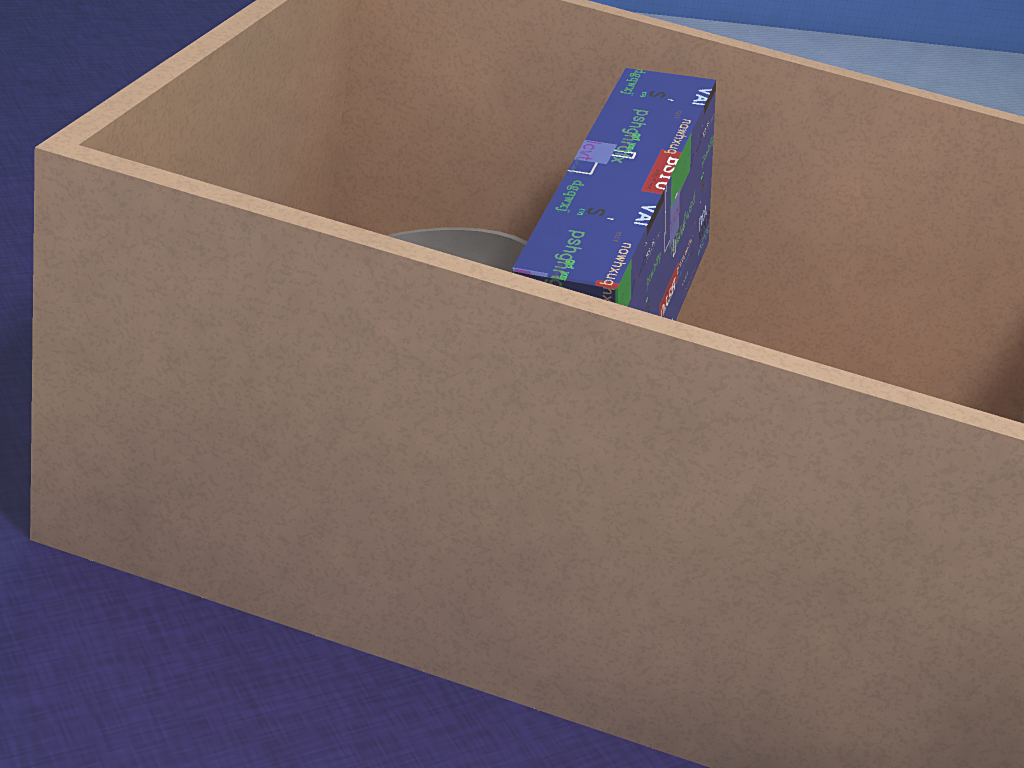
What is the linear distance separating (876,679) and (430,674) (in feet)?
0.543

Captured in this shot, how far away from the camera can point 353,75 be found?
2.586 ft

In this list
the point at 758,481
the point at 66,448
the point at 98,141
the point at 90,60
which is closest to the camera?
the point at 758,481

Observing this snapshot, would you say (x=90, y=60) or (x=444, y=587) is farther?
(x=90, y=60)

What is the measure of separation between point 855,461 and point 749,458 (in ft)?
0.111

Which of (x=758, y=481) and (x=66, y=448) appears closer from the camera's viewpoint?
(x=758, y=481)

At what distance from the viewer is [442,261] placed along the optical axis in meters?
0.497

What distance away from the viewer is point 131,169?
0.512 meters

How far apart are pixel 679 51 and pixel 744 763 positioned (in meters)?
0.347

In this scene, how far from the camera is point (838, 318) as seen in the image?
0.781 metres

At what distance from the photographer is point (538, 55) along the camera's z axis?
0.756 metres

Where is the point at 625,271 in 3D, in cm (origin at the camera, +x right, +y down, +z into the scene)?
(4.4, -4.4, 59.1)

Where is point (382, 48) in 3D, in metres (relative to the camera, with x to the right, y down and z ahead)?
(-0.066, -0.170, 0.777)

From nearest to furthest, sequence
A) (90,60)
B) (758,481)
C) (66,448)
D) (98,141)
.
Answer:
(758,481) < (98,141) < (66,448) < (90,60)

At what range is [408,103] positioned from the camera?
31.00 inches

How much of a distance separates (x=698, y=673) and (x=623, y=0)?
3.529 metres

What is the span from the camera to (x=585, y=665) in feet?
1.829

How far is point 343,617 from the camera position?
1.896ft

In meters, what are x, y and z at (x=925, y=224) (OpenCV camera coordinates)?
(0.202, -0.078, 0.745)

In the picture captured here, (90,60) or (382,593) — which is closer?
(382,593)

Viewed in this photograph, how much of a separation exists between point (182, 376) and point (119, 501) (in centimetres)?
6.8

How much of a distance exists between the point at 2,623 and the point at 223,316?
14.7 centimetres

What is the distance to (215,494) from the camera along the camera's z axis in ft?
1.855
